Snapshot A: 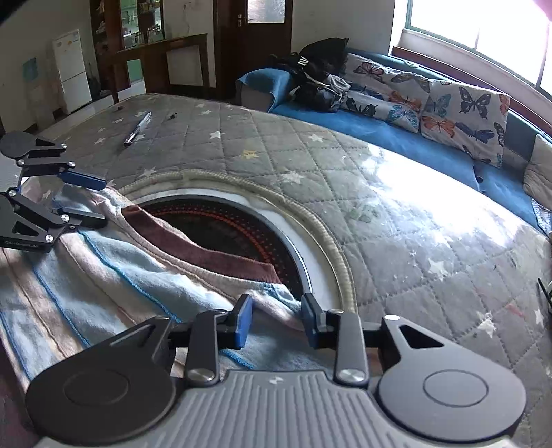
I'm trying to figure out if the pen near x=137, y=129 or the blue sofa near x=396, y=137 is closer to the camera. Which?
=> the pen
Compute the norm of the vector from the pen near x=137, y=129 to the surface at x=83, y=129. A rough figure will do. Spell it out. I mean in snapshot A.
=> twenty-three centimetres
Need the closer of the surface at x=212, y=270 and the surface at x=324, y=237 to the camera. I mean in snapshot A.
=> the surface at x=212, y=270
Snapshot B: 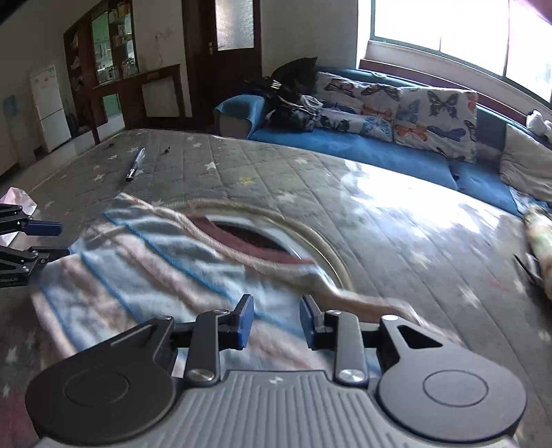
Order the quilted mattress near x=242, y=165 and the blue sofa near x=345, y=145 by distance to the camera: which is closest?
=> the quilted mattress
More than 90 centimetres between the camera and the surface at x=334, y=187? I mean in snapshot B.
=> nope
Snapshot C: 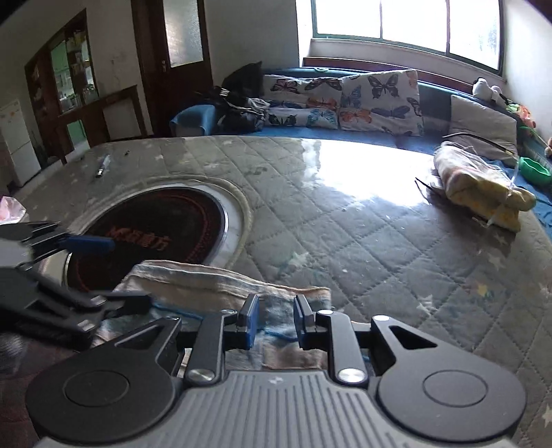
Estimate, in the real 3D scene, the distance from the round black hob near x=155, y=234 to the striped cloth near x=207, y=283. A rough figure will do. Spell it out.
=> fifteen centimetres
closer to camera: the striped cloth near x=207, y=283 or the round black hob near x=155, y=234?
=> the striped cloth
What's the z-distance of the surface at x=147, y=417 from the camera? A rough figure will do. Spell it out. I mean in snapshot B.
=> four centimetres
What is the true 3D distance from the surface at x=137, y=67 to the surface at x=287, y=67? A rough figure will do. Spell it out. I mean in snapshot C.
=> one hundred sixty-two centimetres
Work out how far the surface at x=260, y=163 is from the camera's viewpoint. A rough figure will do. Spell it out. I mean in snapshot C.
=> forty-one centimetres
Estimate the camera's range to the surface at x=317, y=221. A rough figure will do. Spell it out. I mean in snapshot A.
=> twenty-four centimetres
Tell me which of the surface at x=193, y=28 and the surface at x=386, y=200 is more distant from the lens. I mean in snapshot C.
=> the surface at x=193, y=28
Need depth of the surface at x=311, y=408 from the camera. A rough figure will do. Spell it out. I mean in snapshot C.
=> five centimetres
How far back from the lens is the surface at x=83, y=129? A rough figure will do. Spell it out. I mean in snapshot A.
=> forty-four centimetres
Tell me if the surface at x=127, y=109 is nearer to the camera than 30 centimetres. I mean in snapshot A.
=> nope
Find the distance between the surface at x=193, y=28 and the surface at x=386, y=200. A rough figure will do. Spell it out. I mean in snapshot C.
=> two hundred seventy-eight centimetres
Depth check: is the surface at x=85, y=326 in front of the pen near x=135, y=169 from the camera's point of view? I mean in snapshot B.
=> yep
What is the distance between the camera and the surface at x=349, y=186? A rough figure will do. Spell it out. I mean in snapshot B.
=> thirty-six centimetres
